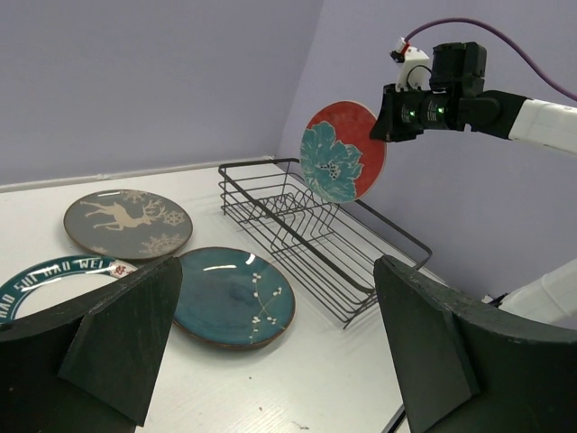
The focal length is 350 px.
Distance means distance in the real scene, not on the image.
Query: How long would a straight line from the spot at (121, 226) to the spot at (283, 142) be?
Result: ~64.6 cm
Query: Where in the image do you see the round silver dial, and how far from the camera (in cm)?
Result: I can't answer that: there isn't a round silver dial in the photo.
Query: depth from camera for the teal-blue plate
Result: ~57.2 cm
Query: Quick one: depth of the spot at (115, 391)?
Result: ~9.6 cm
